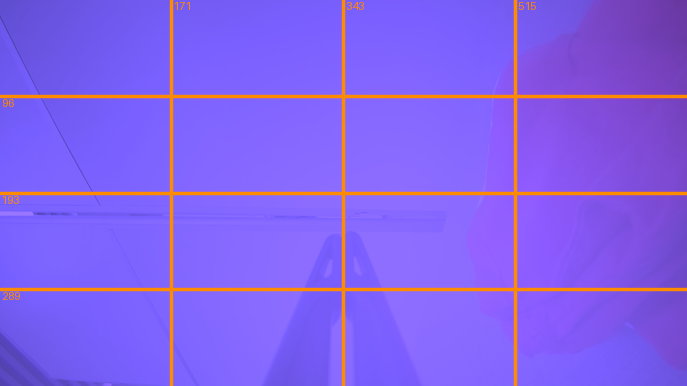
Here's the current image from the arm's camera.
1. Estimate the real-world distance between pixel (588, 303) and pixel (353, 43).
59.7 centimeters.
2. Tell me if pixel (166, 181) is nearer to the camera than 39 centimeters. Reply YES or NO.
NO.
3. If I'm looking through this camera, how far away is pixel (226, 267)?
87.7 centimeters.
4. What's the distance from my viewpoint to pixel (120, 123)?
67.4 centimeters.
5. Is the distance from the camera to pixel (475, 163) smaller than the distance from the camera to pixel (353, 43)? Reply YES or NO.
YES.
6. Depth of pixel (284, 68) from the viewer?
61.3 centimeters.
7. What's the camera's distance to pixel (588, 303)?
11.4 centimeters.
